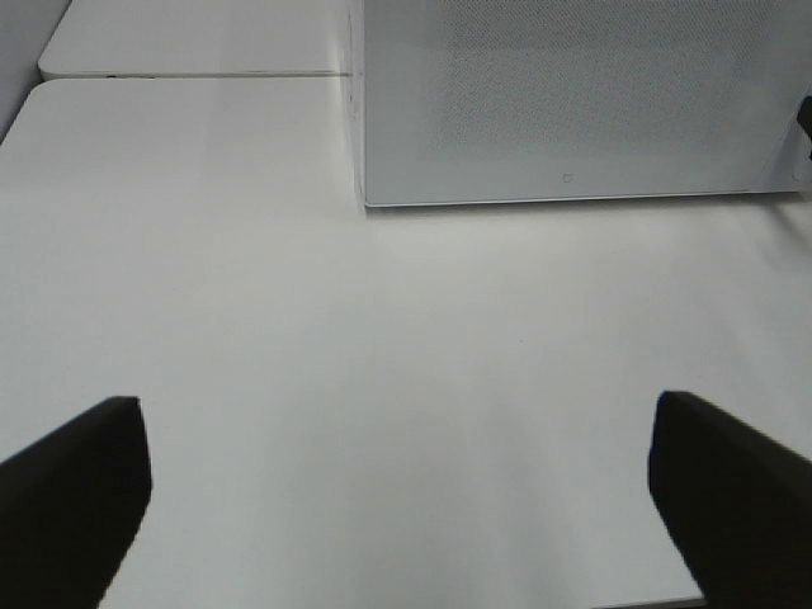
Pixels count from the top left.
[request] Before grasping the microwave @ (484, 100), should you move the gripper right? (yes/no)
[reply] Yes
[request] How far back from the lens is the microwave in inches? No need to be exact. Digits only.
[reply] 18
